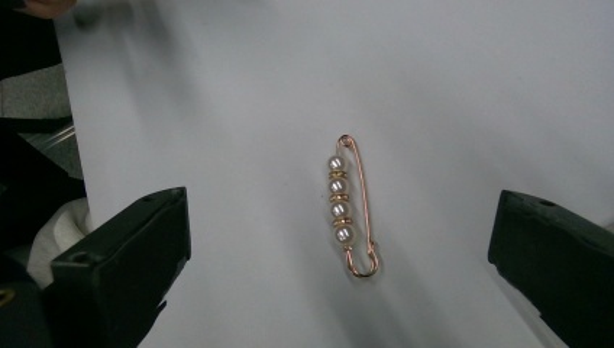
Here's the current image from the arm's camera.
[INFO] the pin at (x=346, y=142) span: 7.5 centimetres.
[INFO] the pin at (x=346, y=142) grasp width: 2.0 centimetres.
